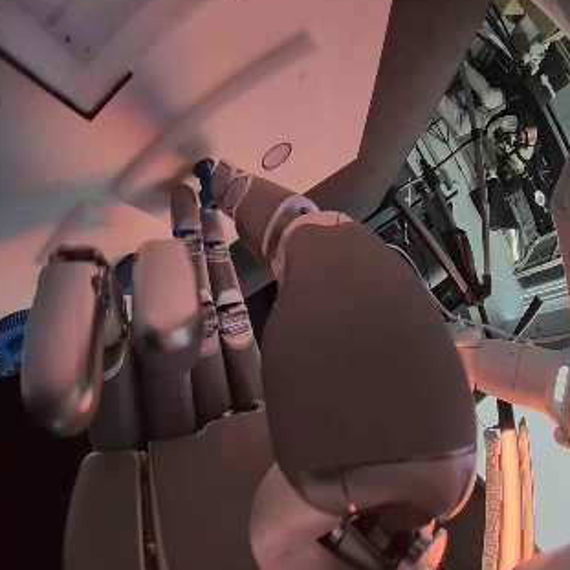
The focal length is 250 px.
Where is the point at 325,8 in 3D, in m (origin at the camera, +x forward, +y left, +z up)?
(0.079, -0.018, 0.094)

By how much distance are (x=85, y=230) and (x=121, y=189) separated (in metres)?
0.03

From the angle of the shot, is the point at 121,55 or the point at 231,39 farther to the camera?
the point at 231,39

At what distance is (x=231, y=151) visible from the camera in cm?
12.5

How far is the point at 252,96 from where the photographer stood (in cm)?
9.9

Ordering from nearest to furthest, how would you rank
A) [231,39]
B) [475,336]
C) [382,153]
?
1. [231,39]
2. [382,153]
3. [475,336]

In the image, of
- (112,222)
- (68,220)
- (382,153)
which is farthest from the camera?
(382,153)

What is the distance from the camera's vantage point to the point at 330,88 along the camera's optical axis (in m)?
0.13

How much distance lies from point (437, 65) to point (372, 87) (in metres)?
0.08

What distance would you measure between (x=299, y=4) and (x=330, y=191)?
233 mm

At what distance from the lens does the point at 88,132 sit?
0.233ft

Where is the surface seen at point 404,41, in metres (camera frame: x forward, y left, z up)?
(0.121, -0.080, 0.126)

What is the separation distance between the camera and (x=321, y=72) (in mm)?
113

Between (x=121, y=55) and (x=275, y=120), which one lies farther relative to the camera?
(x=275, y=120)

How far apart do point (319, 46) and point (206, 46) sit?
57 millimetres

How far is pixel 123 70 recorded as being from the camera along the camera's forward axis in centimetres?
5.1

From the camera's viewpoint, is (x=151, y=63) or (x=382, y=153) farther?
(x=382, y=153)

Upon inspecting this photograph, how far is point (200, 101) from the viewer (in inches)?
3.60

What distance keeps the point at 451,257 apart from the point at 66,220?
82.7 cm

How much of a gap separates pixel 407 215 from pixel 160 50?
0.63 metres

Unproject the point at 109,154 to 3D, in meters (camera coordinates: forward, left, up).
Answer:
(0.086, 0.077, 0.045)

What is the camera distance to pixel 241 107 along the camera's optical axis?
0.10 m

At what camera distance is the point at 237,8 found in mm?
63
